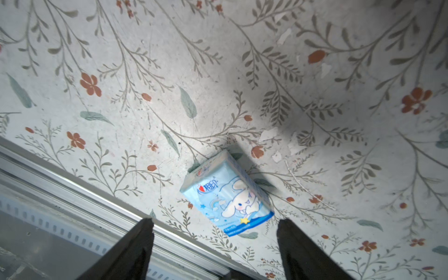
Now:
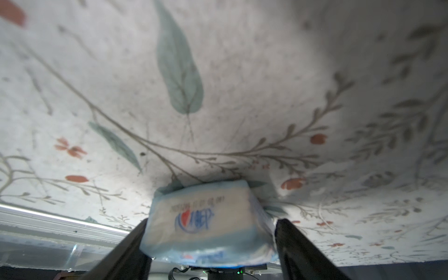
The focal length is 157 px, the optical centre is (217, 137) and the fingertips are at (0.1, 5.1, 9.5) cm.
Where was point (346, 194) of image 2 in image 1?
[298, 156]
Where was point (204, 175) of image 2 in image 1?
[208, 153]
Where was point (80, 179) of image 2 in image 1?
[153, 168]
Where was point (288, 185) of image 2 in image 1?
[255, 153]
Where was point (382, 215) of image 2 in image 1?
[353, 178]
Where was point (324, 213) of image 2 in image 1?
[302, 182]
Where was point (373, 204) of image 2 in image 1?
[329, 164]
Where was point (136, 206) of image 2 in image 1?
[178, 191]
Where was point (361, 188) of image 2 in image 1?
[302, 148]
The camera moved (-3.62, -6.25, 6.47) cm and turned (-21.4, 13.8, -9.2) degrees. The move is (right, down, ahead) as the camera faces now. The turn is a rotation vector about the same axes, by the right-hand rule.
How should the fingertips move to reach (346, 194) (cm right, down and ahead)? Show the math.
Match in image 1: (298, 156)
Lens distortion: small
With the camera's turn undone = (298, 156) rotated by (21.4, -13.8, 9.2) degrees = (256, 106)
Disparity in x = 256 - 346 = -90 px
Pixels from centre = 256 - 217 = 39 px
Depth = (focal length * move right - pixels from centre * move ahead) / disparity = (157 * (-3.62) - 39 * 6.47) / (-90) = (-568.34 - 252.33) / (-90) = -820.67 / (-90) = 9.1 cm
Right of the camera: about 7.5 cm
Down from the camera: about 3.1 cm
From the fingertips = (right, down, depth) - fingertips = (7.5, 3.1, 9.1) - (0.1, 5.1, 9.5) = (7.4, -2.0, -0.4) cm
Would the fingertips close on that exact spot? no
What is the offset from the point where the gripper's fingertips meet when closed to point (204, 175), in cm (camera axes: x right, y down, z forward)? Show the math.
Match in image 1: (208, 153)
Lens distortion: small
With the camera's turn undone = (208, 153) rotated by (21.4, -13.8, 9.2) degrees = (170, 87)
Disparity in y = 87 - 175 = -88 px
Pixels from centre = 87 - 137 = -50 px
Depth = (focal length * move down - pixels from centre * move ahead) / disparity = (157 * (-6.25) - (-50) * 6.47) / (-88) = (-981.25 - (-323.5)) / (-88) = -657.75 / (-88) = 7.5 cm
Right of the camera = (x - centre x) * depth / focal length = (204 - 217) * 7.5 / 157 = -0.6 cm
Down from the camera = (y - centre y) * depth / focal length = (175 - 137) * 7.5 / 157 = 1.8 cm
From the fingertips = (right, down, depth) - fingertips = (-0.6, 1.8, 7.5) - (0.1, 5.1, 9.5) = (-0.7, -3.3, -2.0) cm
Would the fingertips close on that exact spot? no
